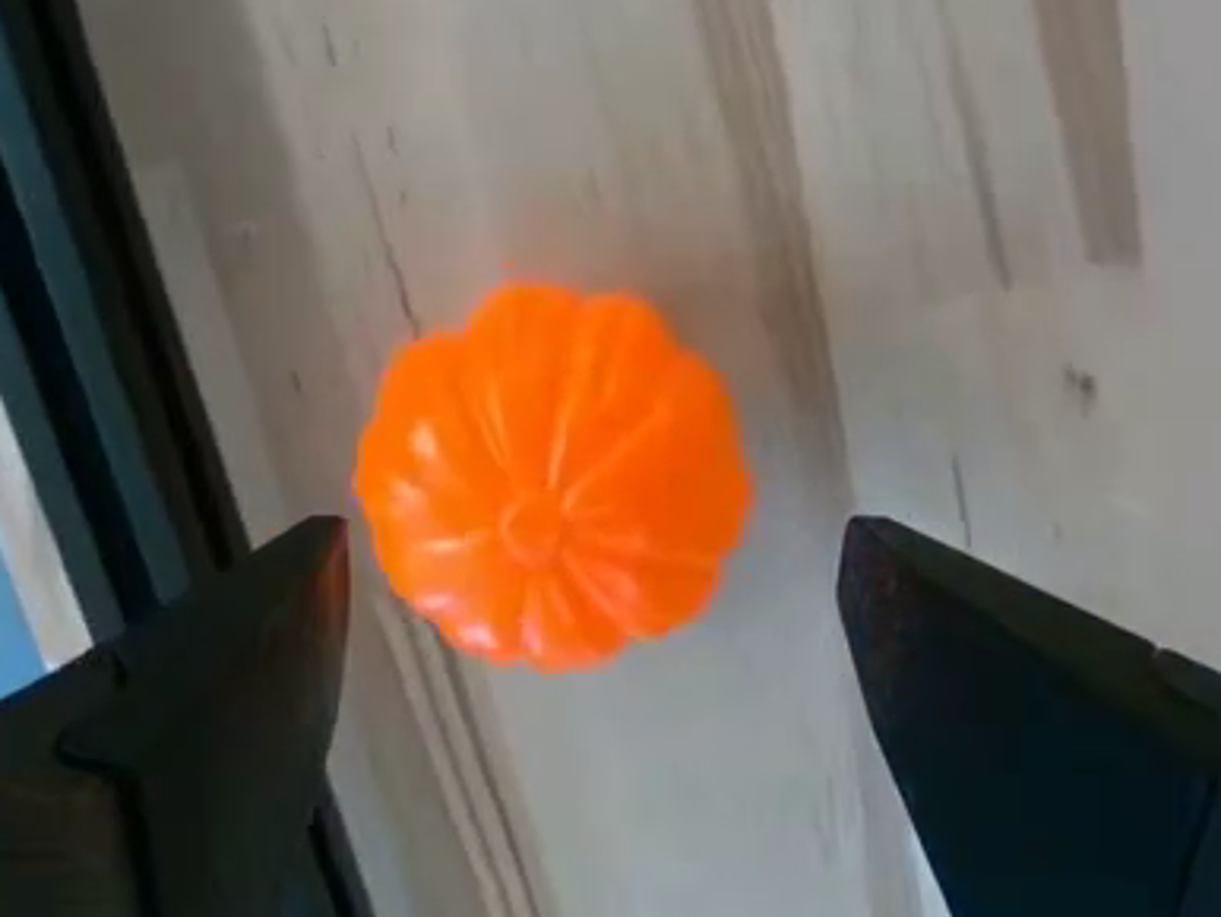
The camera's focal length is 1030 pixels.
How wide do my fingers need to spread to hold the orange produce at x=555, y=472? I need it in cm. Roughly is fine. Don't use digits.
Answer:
Five centimetres.
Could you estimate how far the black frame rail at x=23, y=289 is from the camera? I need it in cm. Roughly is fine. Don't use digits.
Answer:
Fourteen centimetres.
